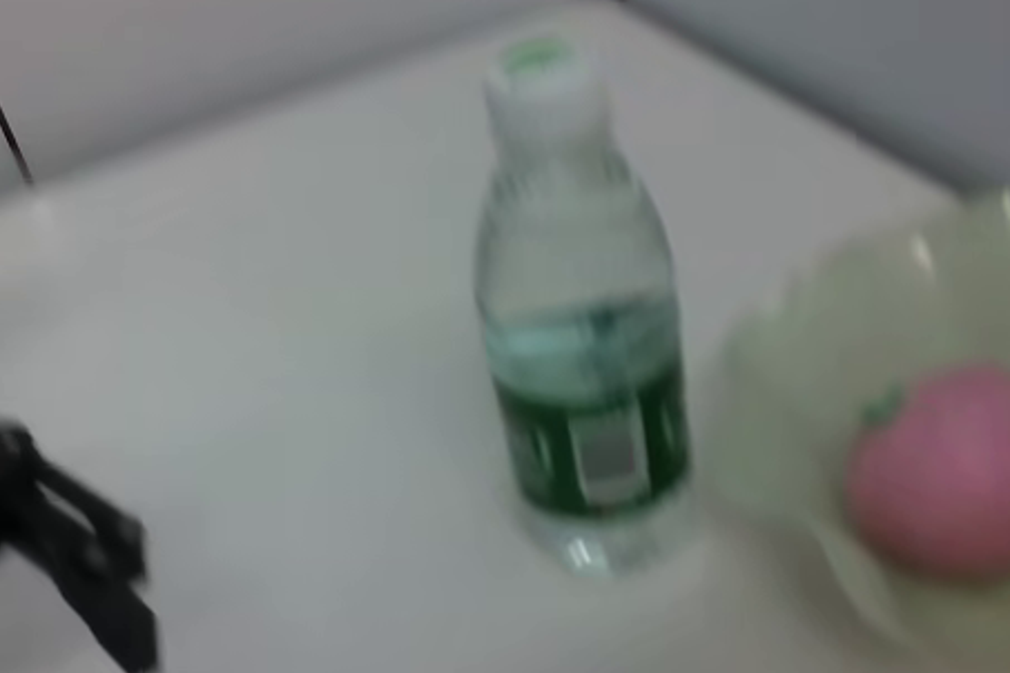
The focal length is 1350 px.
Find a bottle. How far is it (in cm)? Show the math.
Pixel: (585, 373)
Edges: (481, 321), (677, 286)
Span in the image = sqrt((677 - 481)^2 + (321 - 286)^2) = 199 px
Real span ≈ 5.8 cm
Depth = focal length * real span / span in the image = 1350 * 5.8 / 199 = 39.3 cm
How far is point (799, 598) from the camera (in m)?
0.423
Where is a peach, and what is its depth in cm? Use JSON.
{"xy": [964, 473], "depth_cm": 38.5}
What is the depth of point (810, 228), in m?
0.581
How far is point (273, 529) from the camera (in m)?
0.495
